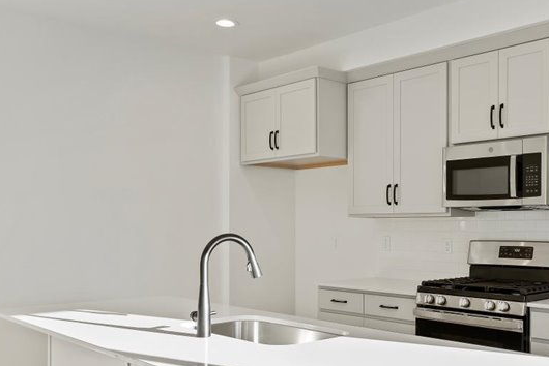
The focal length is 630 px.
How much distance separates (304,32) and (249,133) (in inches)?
37.4

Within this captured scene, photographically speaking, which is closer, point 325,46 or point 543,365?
point 543,365

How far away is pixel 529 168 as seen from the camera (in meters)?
3.33

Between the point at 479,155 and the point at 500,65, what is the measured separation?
531mm

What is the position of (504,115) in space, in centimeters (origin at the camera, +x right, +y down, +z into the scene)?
(133, -40, 352)

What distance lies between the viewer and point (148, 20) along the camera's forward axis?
472 centimetres

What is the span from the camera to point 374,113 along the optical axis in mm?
4449

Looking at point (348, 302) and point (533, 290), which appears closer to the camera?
point (533, 290)

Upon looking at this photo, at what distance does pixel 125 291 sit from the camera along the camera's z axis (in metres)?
4.97

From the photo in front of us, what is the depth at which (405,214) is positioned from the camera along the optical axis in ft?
13.7

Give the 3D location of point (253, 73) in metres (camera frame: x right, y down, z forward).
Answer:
(-0.15, -0.93, 5.70)

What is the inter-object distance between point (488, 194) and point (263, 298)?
2.47 m

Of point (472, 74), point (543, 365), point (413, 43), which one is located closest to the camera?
point (543, 365)

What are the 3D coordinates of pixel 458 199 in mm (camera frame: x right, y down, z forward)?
(1123, 95, 3745)

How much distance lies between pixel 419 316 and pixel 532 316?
0.77 metres

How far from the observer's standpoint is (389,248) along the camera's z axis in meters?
4.70

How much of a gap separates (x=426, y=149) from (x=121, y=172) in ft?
7.54

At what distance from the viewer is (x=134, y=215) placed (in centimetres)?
503

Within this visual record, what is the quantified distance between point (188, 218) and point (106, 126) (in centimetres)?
91

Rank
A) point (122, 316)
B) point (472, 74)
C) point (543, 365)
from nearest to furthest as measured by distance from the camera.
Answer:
point (543, 365), point (122, 316), point (472, 74)

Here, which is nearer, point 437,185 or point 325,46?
point 437,185

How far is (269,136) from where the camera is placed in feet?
16.5

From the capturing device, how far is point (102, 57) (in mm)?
4993
